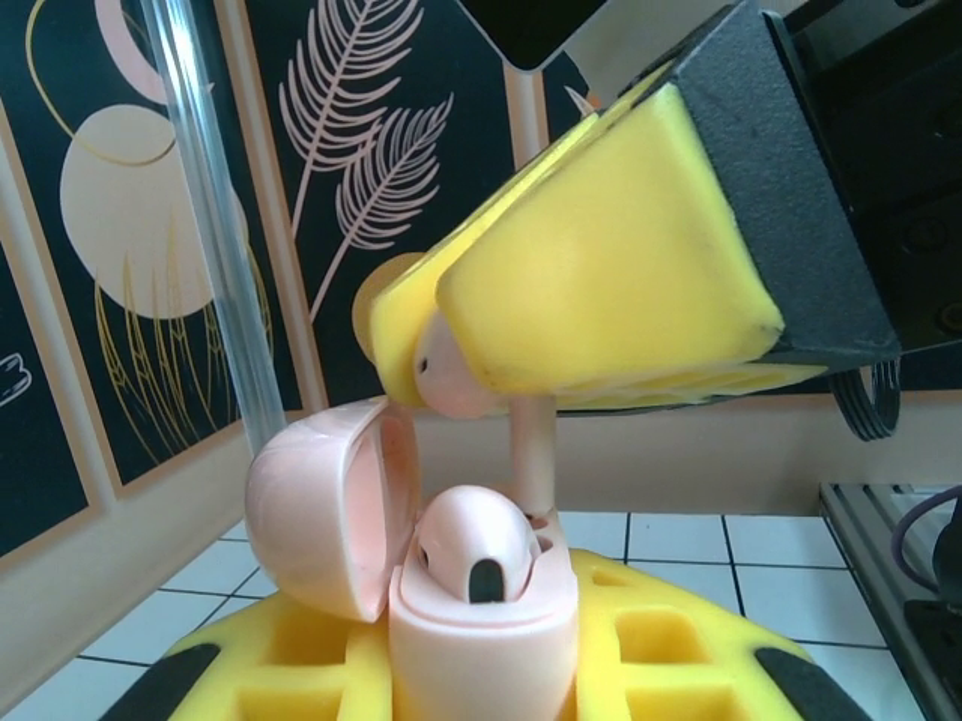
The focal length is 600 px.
3cm of clearance, enough for the pale earbud located at (478, 549)? Answer yes or no.
Yes
Estimate depth: the pale earbud located at (478, 549). A rough figure will do. Tell me briefly.
The pale earbud located at (478, 549) is at a depth of 6cm.
